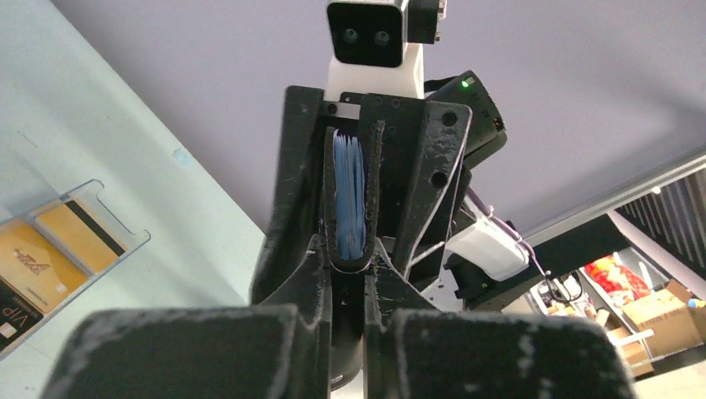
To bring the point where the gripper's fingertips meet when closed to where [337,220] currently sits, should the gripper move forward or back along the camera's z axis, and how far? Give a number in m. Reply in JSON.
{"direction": "back", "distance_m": 0.033}

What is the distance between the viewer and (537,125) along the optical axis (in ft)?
2.357

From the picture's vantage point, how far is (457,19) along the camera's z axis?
633 millimetres

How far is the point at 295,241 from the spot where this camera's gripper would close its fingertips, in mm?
40

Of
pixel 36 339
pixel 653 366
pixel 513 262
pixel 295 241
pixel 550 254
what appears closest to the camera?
pixel 295 241

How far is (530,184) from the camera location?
0.779 meters

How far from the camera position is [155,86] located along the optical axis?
698 mm

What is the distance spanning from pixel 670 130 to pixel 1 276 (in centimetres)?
104.8

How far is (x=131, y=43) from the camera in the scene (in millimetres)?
663

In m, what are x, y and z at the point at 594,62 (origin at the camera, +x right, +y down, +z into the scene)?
(0.444, -0.255, 0.658)

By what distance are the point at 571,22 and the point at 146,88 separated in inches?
31.20

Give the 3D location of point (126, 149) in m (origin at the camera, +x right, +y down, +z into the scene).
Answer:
(-0.366, -0.081, 0.568)

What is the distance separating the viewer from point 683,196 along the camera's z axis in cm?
317.0

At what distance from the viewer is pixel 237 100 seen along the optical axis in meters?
0.707

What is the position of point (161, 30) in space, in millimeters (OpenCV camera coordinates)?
(-357, -312, 651)

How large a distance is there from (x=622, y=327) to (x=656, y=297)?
0.460 m

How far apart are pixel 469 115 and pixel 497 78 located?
57.1cm

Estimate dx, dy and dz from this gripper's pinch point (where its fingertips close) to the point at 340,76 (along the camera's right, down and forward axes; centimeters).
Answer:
(-0.8, -9.4, 6.6)

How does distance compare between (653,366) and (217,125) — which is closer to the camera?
(217,125)

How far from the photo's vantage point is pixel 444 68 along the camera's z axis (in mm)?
672

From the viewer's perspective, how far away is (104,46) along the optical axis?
643 mm

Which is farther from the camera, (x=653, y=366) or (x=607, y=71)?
(x=653, y=366)

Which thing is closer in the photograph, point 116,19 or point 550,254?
point 116,19

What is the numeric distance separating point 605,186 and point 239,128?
2.609ft

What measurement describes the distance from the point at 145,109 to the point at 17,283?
1.312 feet

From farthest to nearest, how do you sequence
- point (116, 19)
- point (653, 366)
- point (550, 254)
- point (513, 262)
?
point (653, 366), point (550, 254), point (116, 19), point (513, 262)

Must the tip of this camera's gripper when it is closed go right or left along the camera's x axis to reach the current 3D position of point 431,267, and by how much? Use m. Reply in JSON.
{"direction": "right", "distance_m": 0.045}
